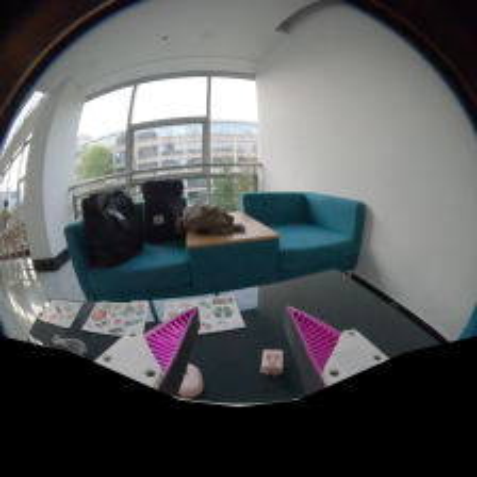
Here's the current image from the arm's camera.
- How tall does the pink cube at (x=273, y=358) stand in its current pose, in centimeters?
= 3.2
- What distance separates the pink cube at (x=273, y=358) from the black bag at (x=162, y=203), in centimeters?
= 114.6
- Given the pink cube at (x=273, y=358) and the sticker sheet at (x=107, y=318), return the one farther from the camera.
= sticker sheet
